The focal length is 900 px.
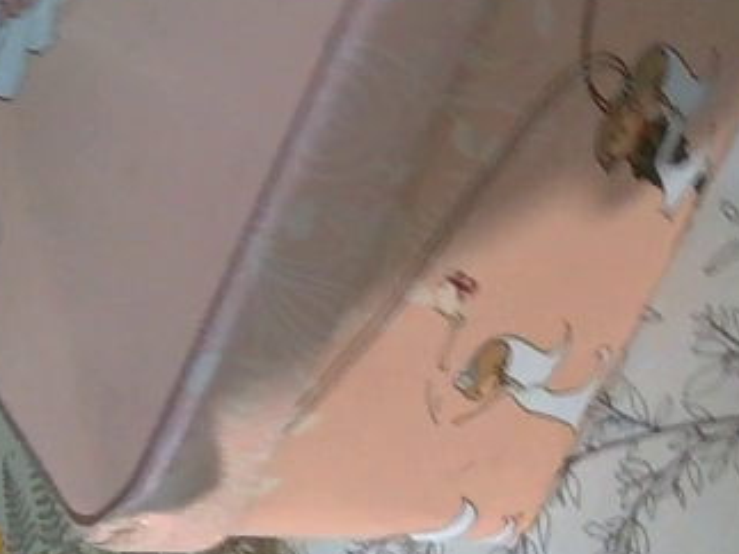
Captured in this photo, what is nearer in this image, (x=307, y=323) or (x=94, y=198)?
(x=307, y=323)

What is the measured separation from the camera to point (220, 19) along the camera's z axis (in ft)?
0.425

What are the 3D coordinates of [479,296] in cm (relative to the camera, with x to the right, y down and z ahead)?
(1.7, 0.3, 13.5)

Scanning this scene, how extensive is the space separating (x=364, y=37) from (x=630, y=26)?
0.046 metres

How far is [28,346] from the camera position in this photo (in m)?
0.147

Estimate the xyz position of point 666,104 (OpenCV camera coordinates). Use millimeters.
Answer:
(49, -28, 145)

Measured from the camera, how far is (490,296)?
0.137 m

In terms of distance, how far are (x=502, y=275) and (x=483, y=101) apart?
0.093ft

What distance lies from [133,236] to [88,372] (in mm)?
20

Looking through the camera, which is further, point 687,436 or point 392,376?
point 687,436

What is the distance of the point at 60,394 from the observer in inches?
5.32

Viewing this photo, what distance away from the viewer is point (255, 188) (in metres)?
0.114

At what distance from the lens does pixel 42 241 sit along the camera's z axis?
15.2 cm

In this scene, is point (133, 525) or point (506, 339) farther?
point (506, 339)

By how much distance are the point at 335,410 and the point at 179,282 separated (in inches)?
1.08

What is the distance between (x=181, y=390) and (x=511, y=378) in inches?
2.26

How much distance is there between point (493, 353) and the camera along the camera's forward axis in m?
0.143

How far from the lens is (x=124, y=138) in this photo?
0.141m

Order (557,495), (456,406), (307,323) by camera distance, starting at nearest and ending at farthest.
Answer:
(307,323), (456,406), (557,495)

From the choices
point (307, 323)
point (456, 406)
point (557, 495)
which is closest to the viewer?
point (307, 323)

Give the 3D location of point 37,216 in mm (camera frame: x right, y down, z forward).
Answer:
(-54, -9, 156)

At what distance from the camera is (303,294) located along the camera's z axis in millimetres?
116

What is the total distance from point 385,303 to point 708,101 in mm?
71
